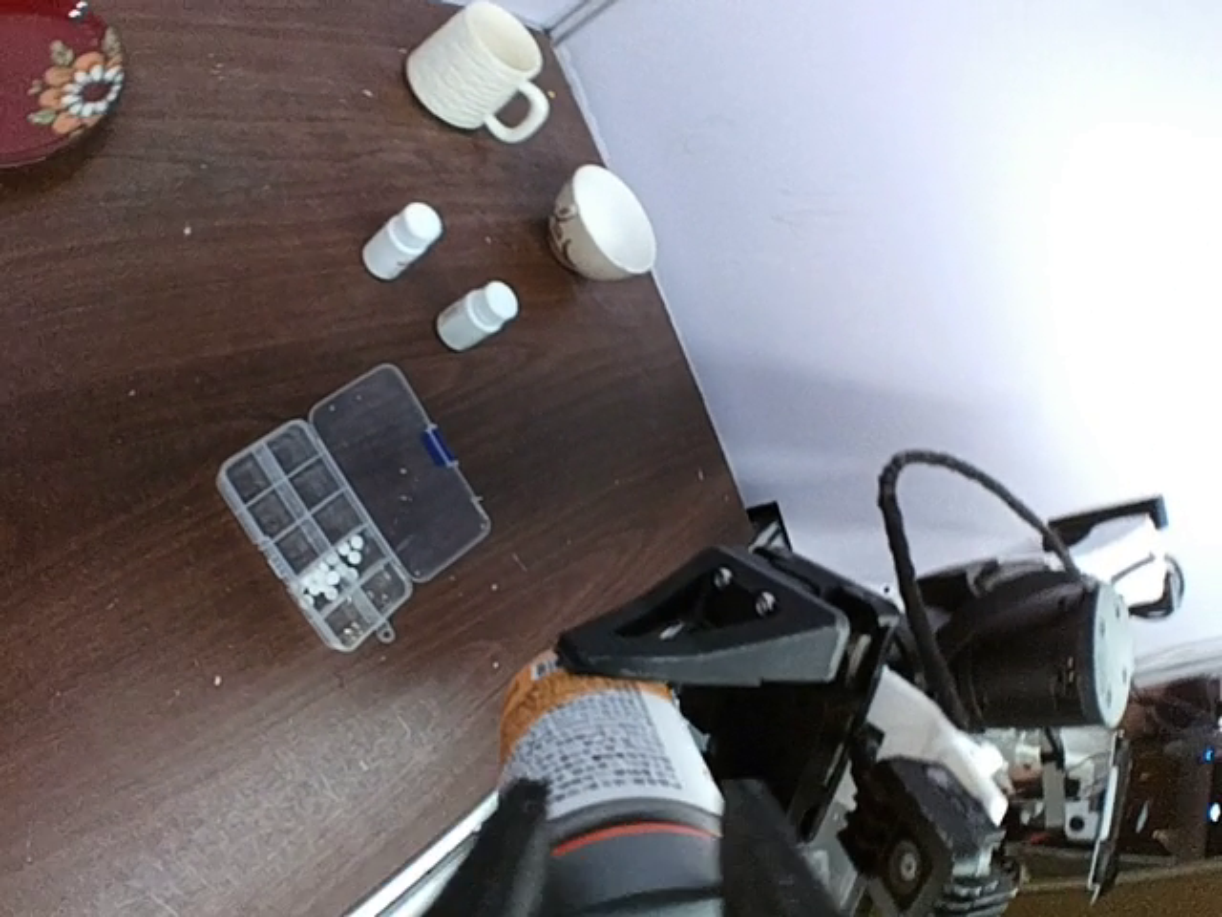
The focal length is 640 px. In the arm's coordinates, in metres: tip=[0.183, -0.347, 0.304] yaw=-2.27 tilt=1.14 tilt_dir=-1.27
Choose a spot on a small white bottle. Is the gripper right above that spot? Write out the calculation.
Small white bottle: pixel (482, 314)
Going straight down, the gripper lands at: (204, 735)
Gap right in the picture ≈ 0.110 m
Gap up in the picture ≈ 0.300 m
Picture right, in the arm's axes = (cos(yaw), sin(yaw)) = (cos(-2.27), sin(-2.27)) = (-0.644, -0.765)
Picture up, in the arm's axes = (-sin(yaw), cos(yaw)) = (0.765, -0.644)
Move = gap right × picture right + gap up × picture up = 0.110 × (-0.644, -0.765) + 0.300 × (0.765, -0.644) = (0.159, -0.277) m
New position = tip + move = (0.183, -0.347) + (0.159, -0.277) = (0.342, -0.624) m
Length of the move = √(0.159² + (-0.277)²) = 0.319 m
Lined up (within 0.02 m)? 0.319 ≥ 0.02, so no
